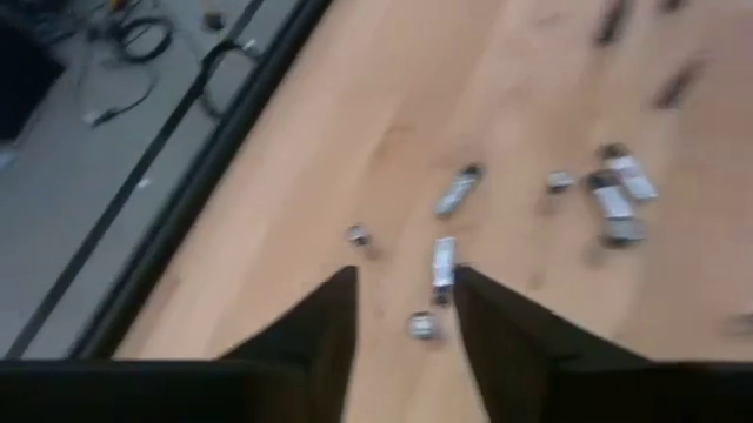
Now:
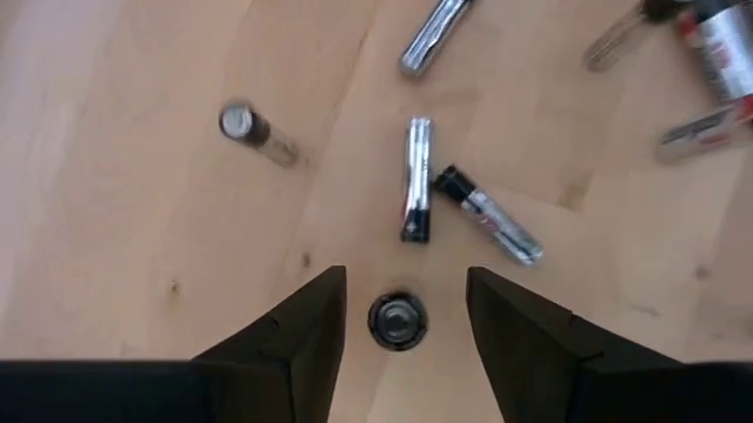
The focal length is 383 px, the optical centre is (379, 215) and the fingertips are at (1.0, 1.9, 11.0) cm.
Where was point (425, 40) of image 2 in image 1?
[448, 198]
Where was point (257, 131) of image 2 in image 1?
[363, 239]
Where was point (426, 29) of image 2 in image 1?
[449, 194]
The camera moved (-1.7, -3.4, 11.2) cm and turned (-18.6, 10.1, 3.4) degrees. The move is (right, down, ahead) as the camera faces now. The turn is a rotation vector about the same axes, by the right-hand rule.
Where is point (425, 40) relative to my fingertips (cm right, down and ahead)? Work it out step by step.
Same point in image 1: (448, 198)
Lens distortion: small
Corrected for the turn = (448, 198) rotated by (18.6, -10.1, -3.4) degrees = (377, 66)
Disparity in x = 377 − 425 = -48 px
Pixels from centre = 377 − 379 = -2 px
Depth = (focal length × move right − pixels from centre × move ahead) / disparity = (383 × (-1.7) − (-2) × 11.2) / (-48) = (-651.1 − (-22.4)) / (-48) = -628.7 / (-48) = 13.1 cm
Right of the camera = (x − centre x) × depth / focal length = (425 − 379) × 13.1 / 383 = 1.6 cm
Down from the camera = (y − centre y) × depth / focal length = (40 − 215) × 13.1 / 383 = -6.0 cm
From the fingertips = (right, down, depth) − fingertips = (1.6, -6.0, 13.1) − (1.0, 1.9, 11.0) = (0.6, -7.9, 2.1) cm
Between the fingers? no
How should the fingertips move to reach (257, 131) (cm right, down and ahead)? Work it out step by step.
Same point in image 1: (363, 239)
Lens distortion: small, but the point shifts too little to triangulate reliably
Depth by eye ≈ 10.2 cm
Right of the camera = (x − centre x) × depth / focal length = (257 − 379) × 10.2 / 383 = -3.2 cm
Down from the camera = (y − centre y) × depth / focal length = (131 − 215) × 10.2 / 383 = -2.2 cm
From the fingertips = (right, down, depth) − fingertips = (-3.2, -2.2, 10.2) − (1.0, 1.9, 11.0) = (-4.2, -4.1, -0.8) cm
Between the fingers? no
